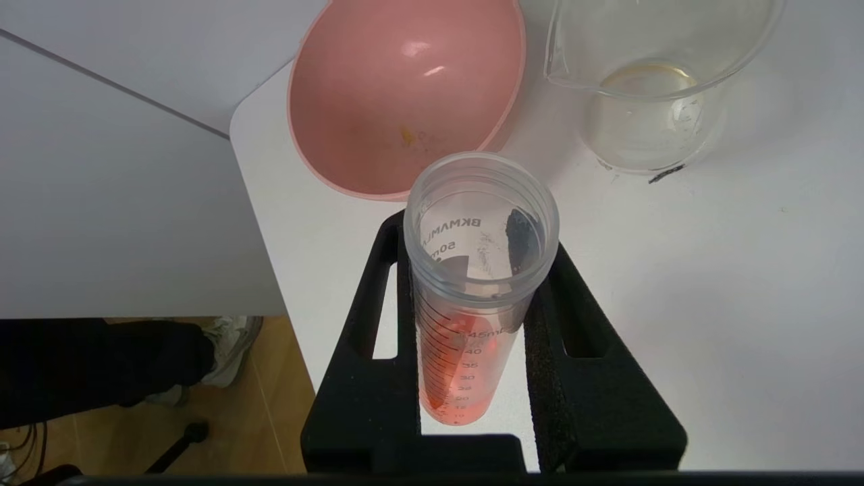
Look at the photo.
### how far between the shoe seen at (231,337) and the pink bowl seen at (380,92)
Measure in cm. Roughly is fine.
Somewhere around 114 centimetres.

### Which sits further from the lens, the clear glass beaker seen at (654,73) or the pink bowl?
The farther one is the pink bowl.

